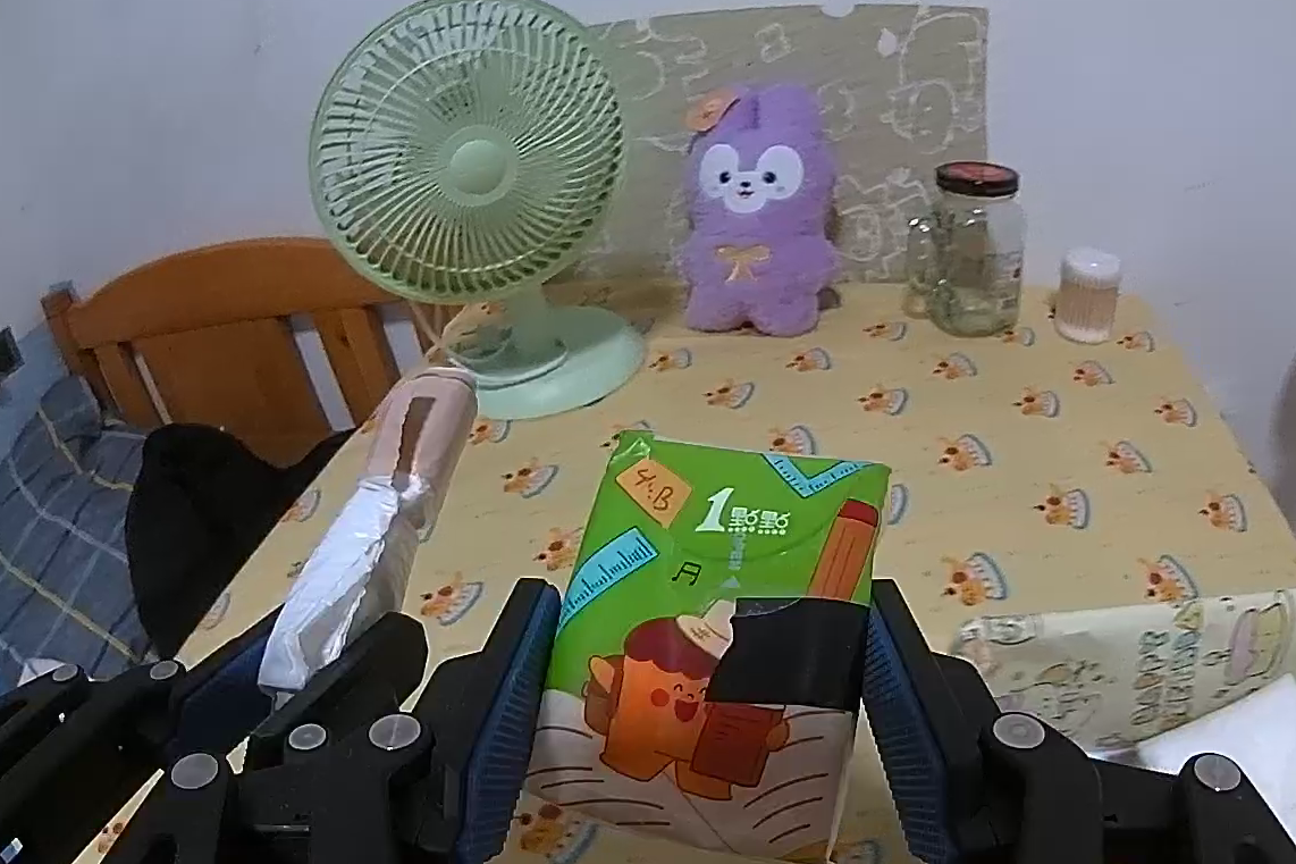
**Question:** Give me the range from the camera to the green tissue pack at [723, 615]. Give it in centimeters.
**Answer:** About 10.8cm from the camera.

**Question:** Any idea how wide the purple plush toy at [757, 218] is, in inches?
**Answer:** I'd say 5.0in.

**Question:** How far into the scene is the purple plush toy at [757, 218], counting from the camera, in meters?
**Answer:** About 0.568m.

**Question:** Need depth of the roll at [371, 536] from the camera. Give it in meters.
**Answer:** Looks like 0.136m.

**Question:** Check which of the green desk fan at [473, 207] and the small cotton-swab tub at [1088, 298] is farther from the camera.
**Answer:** The small cotton-swab tub is deeper.

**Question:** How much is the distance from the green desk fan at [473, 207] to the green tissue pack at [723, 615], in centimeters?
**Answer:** approx 37.1cm

